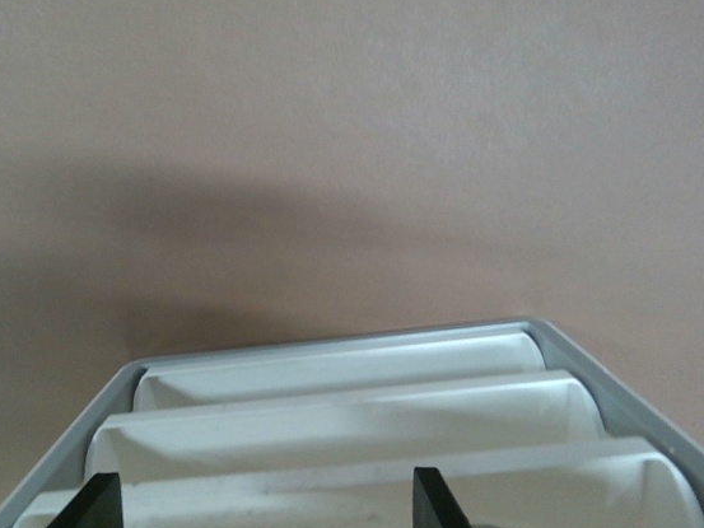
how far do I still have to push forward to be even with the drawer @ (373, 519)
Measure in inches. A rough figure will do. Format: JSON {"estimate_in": 1}
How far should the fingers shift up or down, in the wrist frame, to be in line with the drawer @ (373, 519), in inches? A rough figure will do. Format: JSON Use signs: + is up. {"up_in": -1}
